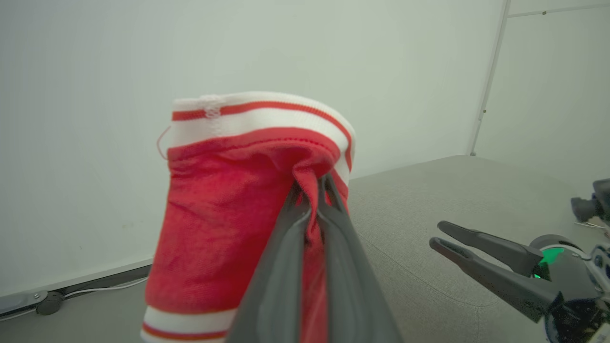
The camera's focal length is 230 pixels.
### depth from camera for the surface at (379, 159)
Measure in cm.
121.4 cm

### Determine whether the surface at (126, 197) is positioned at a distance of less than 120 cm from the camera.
yep

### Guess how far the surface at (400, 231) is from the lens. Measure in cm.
51.8 cm

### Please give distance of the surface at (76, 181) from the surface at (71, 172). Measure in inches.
1.1 in

